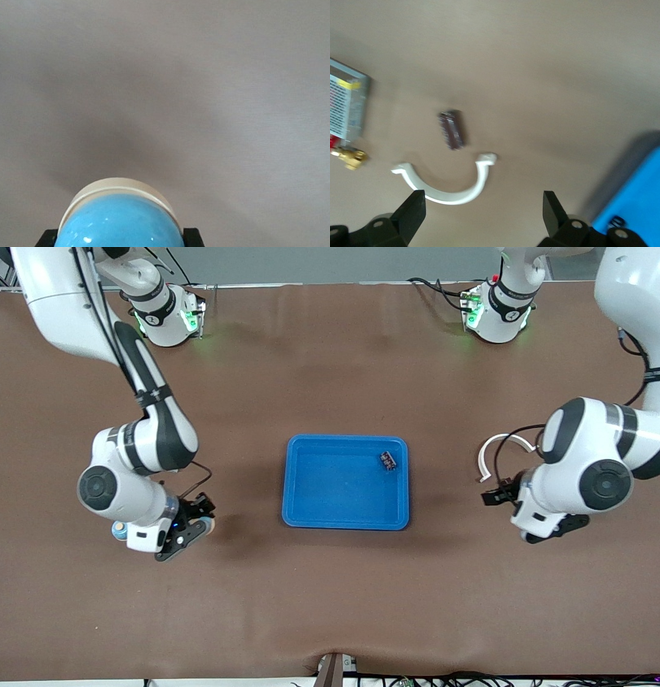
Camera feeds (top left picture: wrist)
<question>Please report the distance between the lens and point column 230, row 110.</question>
<answer>approximately 9.7 inches</answer>
<question>Please report the distance between the lens and point column 54, row 108.</question>
<answer>approximately 10.1 inches</answer>
<question>Please report the distance between the lens and point column 45, row 150.</question>
<answer>approximately 10.2 inches</answer>
<question>Please report the distance between the lens and point column 134, row 64.</question>
<answer>approximately 9.8 inches</answer>
